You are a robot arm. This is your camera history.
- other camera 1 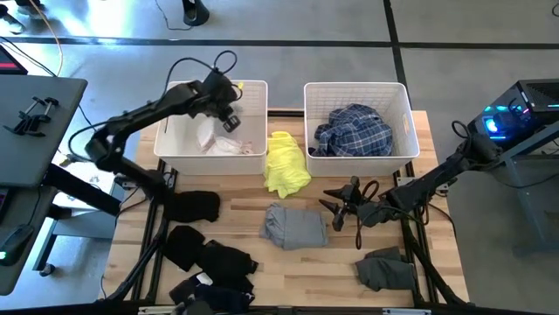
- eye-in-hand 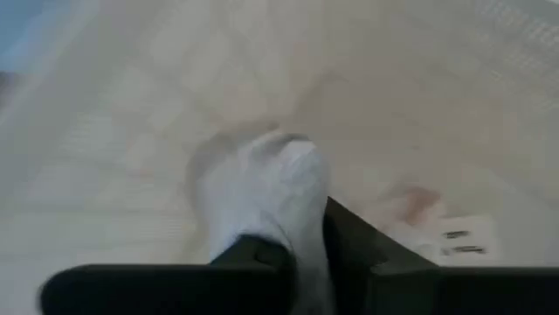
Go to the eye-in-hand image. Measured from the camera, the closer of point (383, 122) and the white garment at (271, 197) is the white garment at (271, 197).
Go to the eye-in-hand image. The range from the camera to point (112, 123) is 125 mm.
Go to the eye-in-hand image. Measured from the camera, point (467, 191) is 246 mm away.
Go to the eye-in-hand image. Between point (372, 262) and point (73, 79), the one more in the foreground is point (372, 262).
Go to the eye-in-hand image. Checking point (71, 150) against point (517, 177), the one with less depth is point (71, 150).
